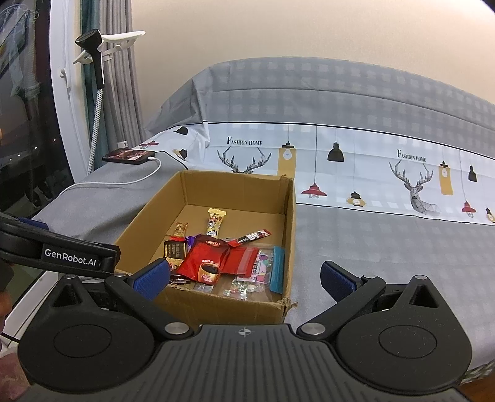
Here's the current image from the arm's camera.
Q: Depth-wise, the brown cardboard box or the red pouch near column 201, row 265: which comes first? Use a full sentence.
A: The nearer to the camera, of the brown cardboard box and the red pouch near column 201, row 265, is the red pouch.
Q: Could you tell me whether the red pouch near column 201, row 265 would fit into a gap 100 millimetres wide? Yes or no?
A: Yes
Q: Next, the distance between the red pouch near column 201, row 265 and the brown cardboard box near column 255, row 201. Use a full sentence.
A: The distance of the red pouch near column 201, row 265 from the brown cardboard box near column 255, row 201 is about 232 millimetres.
